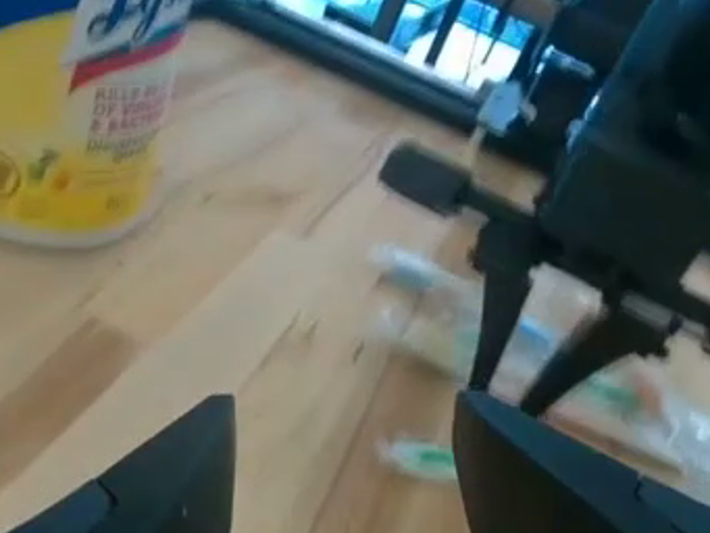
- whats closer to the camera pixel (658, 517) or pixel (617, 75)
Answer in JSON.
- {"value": "pixel (658, 517)"}
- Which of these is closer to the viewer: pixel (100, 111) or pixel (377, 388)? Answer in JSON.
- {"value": "pixel (100, 111)"}
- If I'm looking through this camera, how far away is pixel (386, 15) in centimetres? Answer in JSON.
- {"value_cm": 195.7}
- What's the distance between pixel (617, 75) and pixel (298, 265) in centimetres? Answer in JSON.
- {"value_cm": 19.1}
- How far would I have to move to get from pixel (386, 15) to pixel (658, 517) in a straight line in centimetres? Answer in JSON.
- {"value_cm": 202.7}
